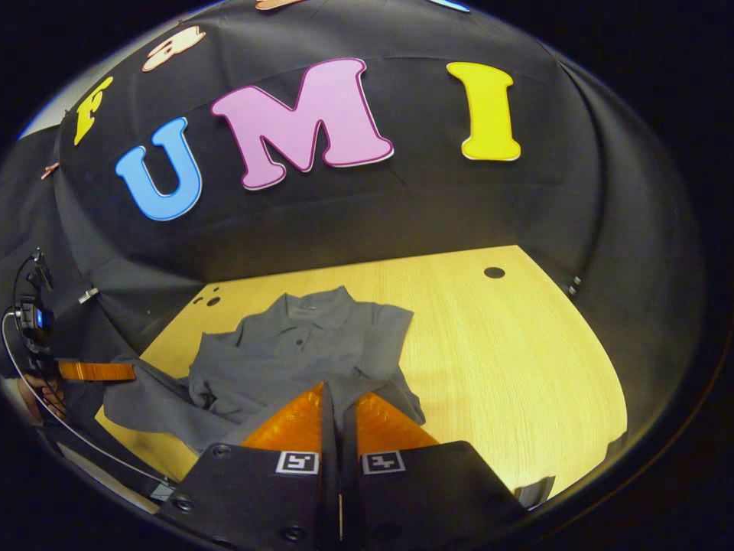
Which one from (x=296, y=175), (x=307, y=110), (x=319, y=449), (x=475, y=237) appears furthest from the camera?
(x=475, y=237)

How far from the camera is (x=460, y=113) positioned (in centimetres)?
38.4

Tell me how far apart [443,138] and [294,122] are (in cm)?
31.3

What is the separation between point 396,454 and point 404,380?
303 millimetres

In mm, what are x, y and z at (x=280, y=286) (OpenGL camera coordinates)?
(-249, -36, -681)

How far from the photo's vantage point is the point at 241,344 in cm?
47.0

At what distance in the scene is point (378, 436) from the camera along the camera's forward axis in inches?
3.34

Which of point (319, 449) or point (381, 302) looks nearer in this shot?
point (319, 449)

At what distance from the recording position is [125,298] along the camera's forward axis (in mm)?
592

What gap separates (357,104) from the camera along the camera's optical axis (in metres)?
0.38

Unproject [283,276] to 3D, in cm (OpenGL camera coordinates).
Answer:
(-26.0, -0.3, -73.3)

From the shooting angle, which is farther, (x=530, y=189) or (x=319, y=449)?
(x=530, y=189)

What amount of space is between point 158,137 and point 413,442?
77.9 centimetres

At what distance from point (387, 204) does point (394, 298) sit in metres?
0.25

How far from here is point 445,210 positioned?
22.73 inches

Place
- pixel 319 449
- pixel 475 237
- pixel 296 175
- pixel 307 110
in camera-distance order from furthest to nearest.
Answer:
pixel 475 237, pixel 296 175, pixel 307 110, pixel 319 449

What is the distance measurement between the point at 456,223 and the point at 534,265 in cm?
24.8

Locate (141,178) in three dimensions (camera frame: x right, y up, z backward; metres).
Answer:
(-0.628, 0.330, -0.417)

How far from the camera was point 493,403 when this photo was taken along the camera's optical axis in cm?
27.0

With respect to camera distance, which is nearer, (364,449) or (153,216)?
(364,449)

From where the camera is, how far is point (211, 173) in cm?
46.2

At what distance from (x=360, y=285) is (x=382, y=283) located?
56 millimetres

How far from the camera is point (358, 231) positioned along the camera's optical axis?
24.59 inches
